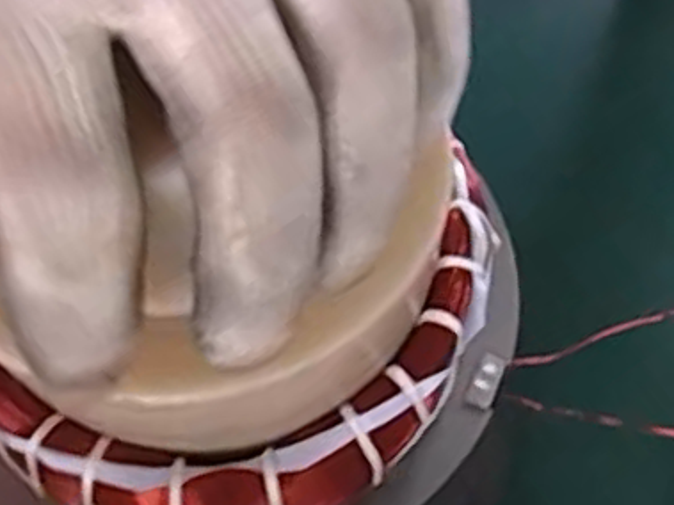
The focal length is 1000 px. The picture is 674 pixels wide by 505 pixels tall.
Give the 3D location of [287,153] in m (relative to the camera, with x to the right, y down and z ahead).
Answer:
(-0.007, -0.015, 0.157)

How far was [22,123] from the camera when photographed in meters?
0.152

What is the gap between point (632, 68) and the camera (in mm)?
540

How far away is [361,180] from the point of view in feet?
0.563

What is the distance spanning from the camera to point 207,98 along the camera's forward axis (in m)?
0.152

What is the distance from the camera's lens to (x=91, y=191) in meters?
0.154

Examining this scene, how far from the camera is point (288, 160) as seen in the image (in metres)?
0.157

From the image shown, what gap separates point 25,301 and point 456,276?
0.376ft

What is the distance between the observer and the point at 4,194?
0.154 meters

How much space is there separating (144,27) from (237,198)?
0.097ft

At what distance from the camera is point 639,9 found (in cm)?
55.3

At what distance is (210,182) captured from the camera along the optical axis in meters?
0.158

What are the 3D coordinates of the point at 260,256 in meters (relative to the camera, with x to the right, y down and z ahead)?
(-0.011, 0.000, 0.162)

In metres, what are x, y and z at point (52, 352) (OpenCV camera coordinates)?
(-0.045, 0.016, 0.170)
